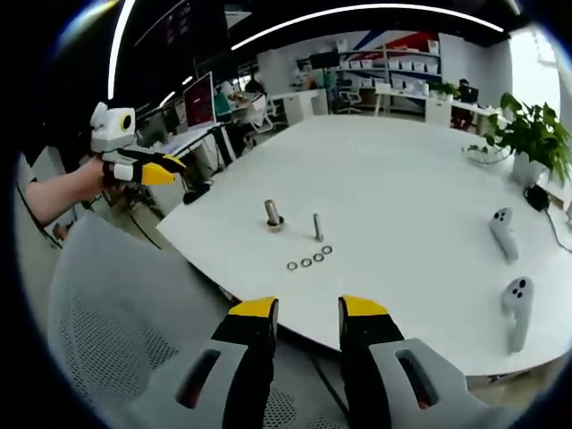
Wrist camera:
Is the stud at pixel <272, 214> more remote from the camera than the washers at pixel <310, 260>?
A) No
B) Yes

B

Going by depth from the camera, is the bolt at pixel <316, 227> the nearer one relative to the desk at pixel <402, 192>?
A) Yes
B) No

A

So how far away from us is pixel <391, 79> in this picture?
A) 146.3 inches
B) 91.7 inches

A

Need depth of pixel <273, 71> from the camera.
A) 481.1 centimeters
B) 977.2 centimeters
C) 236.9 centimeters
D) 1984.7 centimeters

A

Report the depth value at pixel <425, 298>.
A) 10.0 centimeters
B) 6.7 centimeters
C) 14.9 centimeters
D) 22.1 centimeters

D

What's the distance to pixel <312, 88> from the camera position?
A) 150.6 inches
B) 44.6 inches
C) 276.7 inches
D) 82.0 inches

A

